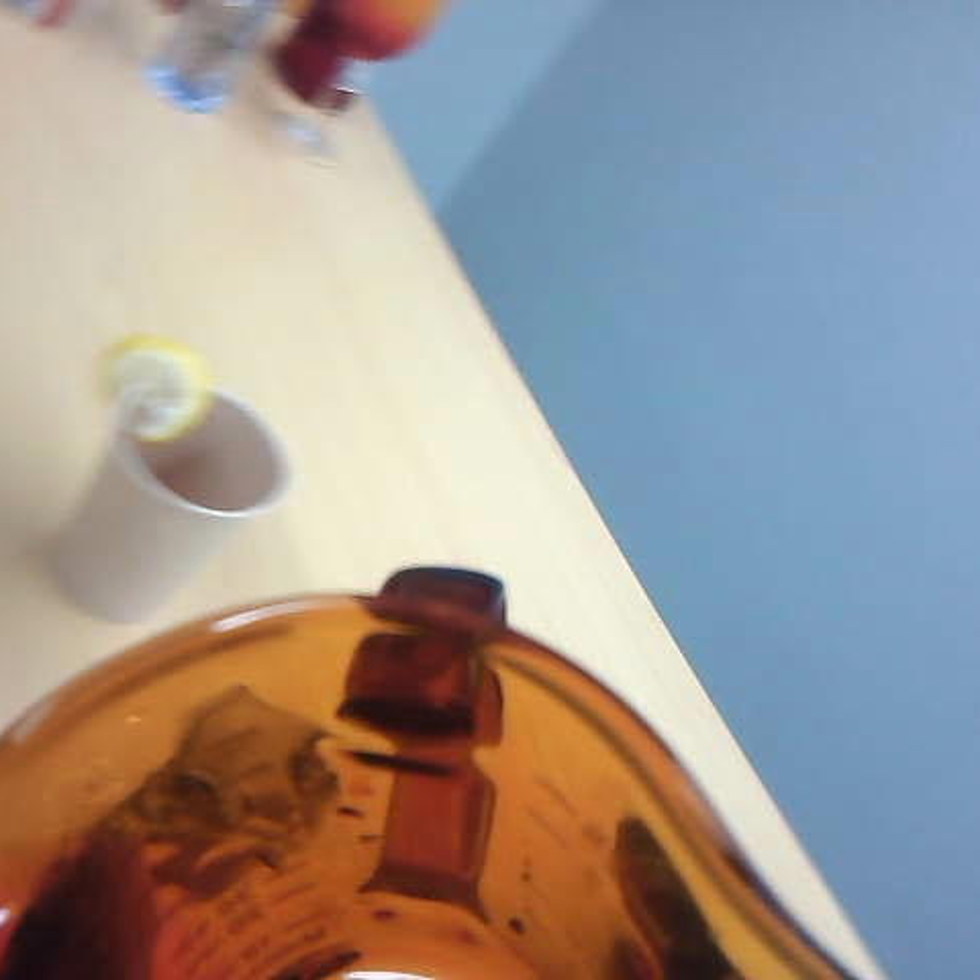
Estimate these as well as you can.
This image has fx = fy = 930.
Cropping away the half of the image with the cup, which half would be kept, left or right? right
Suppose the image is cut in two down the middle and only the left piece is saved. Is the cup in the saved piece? yes
